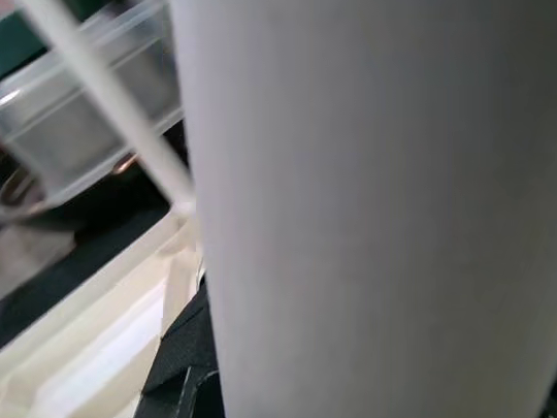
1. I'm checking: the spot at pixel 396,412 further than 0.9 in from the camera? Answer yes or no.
yes
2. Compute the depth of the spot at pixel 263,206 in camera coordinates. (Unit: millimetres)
about 49 mm
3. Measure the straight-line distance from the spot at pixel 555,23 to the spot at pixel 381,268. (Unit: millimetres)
about 29 mm
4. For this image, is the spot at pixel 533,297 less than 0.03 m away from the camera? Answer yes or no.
no
